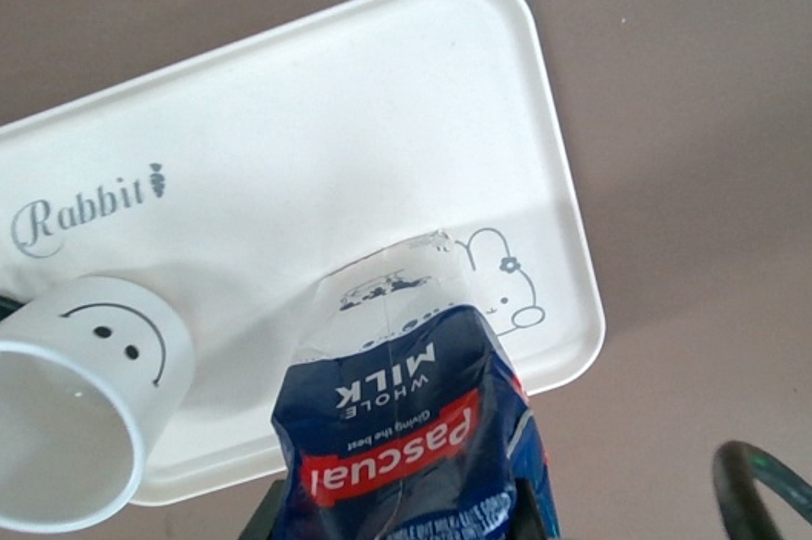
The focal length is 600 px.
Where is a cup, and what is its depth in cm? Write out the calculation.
Location: (69, 396)
Endpoints: (69, 281), (69, 531)
Span in pixels = 531 - 281 = 250 px
Real span: about 11.1 cm
Depth = focal length * real span / span in pixels = 600 * 11.1 / 250 = 26.6 cm
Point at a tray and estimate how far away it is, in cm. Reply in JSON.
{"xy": [284, 149], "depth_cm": 28.2}
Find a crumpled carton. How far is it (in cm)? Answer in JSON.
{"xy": [398, 442], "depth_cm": 14.1}
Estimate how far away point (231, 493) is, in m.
0.356
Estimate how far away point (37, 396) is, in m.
0.280
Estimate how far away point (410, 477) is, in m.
0.130
